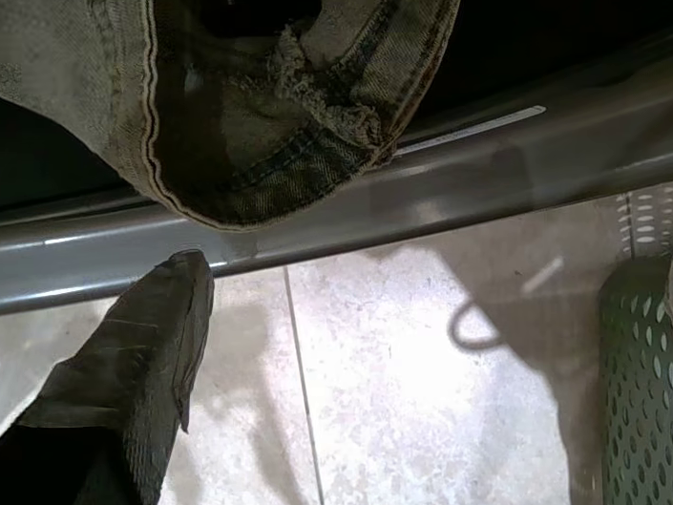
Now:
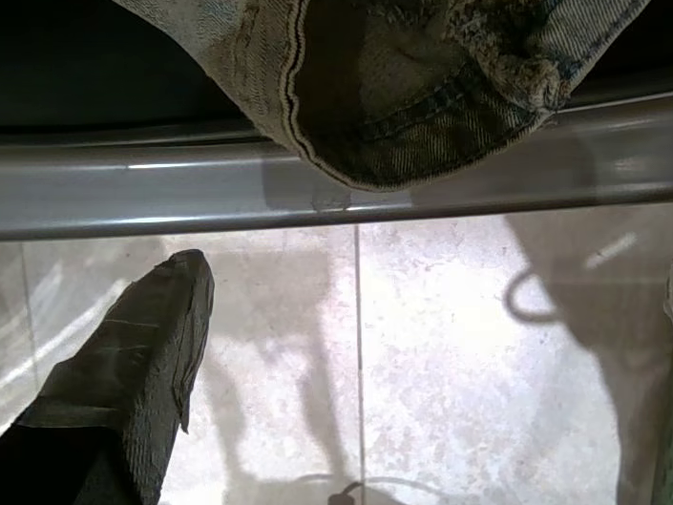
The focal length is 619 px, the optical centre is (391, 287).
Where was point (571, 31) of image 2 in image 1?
[382, 81]
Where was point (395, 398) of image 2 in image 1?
[346, 437]
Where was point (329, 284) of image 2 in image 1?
[267, 336]
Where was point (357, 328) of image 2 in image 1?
[300, 374]
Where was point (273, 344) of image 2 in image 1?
[220, 401]
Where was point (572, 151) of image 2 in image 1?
[437, 179]
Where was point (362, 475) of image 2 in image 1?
out of view
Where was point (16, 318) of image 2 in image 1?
out of view
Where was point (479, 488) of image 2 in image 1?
out of view
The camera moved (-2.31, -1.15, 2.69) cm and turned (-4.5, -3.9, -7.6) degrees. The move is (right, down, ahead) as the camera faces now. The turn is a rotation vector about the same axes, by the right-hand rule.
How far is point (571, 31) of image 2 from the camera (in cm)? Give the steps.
In image 1: (382, 81)
Lens distortion: small
Corrected for the turn = (382, 81) rotated by (4.5, 3.9, 7.6) degrees = (456, 28)
Shift in x = 456 - 571 = -115 px
Pixels from centre = 456 - 391 = 65 px
Depth = (focal length × move right - pixels from centre × move ahead) / shift = (619 × (-2.31) - 65 × 2.69) / (-115) = (-1429.89 - 174.85) / (-115) = -1604.74 / (-115) = 14.0 cm
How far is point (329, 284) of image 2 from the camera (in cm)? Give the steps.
In image 1: (267, 336)
Lens distortion: small
Corrected for the turn = (267, 336) rotated by (4.5, 3.9, 7.6) degrees = (308, 273)
Shift in x = 308 - 329 = -21 px
Pixels from centre = 308 - 391 = -83 px
Depth = (focal length × move right - pixels from centre × move ahead) / shift = (619 × (-2.31) - (-83) × 2.69) / (-21) = (-1429.89 - (-223.27)) / (-21) = -1206.62 / (-21) = 57.5 cm
